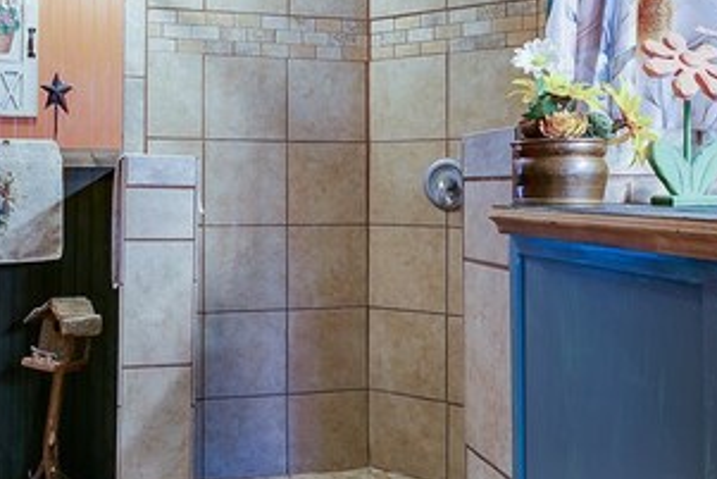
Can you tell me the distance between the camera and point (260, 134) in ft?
8.76

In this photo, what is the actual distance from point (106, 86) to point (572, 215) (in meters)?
2.05

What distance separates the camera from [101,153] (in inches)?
95.4

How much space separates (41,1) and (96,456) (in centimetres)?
160

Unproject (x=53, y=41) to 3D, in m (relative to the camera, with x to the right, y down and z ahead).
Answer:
(-1.09, -0.70, 2.38)

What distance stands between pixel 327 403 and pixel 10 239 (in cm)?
133

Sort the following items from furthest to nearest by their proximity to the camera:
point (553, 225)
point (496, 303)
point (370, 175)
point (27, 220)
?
1. point (370, 175)
2. point (27, 220)
3. point (496, 303)
4. point (553, 225)

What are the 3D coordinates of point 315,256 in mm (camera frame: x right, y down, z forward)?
(-177, 57, 2772)

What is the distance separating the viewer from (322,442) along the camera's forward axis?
2827mm

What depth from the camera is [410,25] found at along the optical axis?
2.67 m

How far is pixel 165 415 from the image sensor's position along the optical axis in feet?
5.93

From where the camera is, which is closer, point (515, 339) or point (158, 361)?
point (515, 339)

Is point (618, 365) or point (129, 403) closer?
point (618, 365)

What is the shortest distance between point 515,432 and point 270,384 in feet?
5.96

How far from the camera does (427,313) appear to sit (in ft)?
8.93

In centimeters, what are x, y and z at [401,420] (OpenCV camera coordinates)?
(14, 67, 282)

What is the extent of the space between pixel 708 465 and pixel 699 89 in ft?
1.54

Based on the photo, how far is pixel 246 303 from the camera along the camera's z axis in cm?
270

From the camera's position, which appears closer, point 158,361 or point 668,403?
point 668,403

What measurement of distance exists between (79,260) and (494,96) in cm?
155

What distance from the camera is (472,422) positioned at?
128 cm

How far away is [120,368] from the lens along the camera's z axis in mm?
1769

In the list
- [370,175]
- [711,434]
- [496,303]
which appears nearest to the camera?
[711,434]
